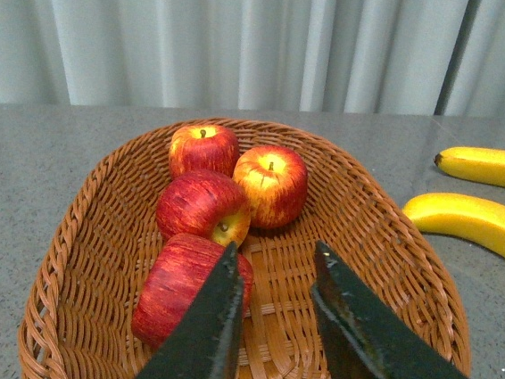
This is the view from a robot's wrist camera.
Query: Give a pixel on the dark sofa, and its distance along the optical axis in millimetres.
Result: No dark sofa visible
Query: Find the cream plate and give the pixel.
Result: Can't see any cream plate
